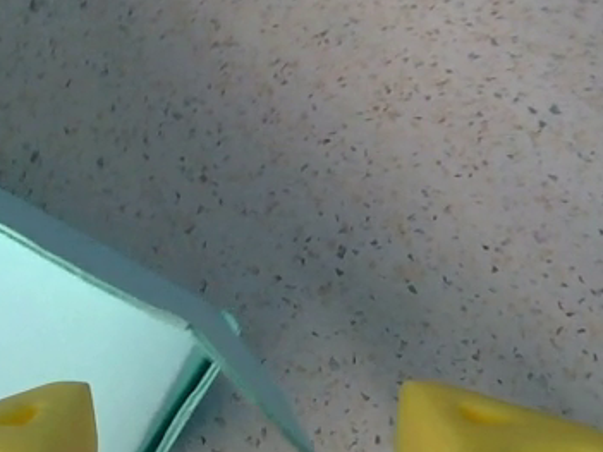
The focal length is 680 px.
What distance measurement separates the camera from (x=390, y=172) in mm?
263

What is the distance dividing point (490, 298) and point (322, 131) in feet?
0.29

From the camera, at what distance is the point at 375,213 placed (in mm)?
257

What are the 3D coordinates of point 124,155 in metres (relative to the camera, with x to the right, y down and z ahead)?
(-0.069, -0.028, 0.257)

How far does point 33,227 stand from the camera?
0.12 m

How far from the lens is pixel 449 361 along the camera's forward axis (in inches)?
9.57

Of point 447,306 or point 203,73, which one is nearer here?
point 447,306

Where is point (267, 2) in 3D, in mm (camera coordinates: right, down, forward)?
(-15, -96, 283)

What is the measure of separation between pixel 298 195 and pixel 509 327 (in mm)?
88

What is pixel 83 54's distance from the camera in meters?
0.27

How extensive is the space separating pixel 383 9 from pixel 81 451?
24.0cm

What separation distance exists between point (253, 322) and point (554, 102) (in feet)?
0.49

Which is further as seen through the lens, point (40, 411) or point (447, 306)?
point (447, 306)

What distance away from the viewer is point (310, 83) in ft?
0.89

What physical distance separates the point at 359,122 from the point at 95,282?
170mm

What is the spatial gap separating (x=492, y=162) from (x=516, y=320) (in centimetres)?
6.1

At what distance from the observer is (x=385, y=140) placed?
0.27m

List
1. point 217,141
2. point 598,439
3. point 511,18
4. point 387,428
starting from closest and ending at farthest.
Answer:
point 598,439 → point 387,428 → point 217,141 → point 511,18

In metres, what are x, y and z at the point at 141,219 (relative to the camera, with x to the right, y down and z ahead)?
(-0.060, -0.003, 0.250)

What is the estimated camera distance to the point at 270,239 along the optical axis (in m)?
0.25

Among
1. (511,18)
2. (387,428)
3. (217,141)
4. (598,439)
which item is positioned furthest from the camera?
(511,18)

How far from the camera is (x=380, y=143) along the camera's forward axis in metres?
0.27

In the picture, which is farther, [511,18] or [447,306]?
[511,18]
